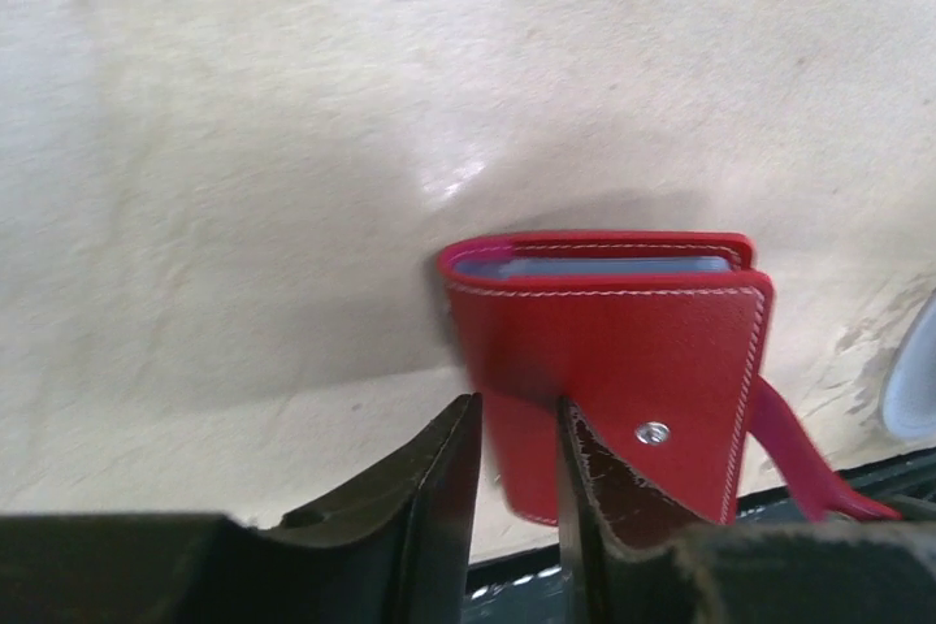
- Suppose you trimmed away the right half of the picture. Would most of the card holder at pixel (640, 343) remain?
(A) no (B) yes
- A
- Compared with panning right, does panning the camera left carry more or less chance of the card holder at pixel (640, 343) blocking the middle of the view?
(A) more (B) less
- B
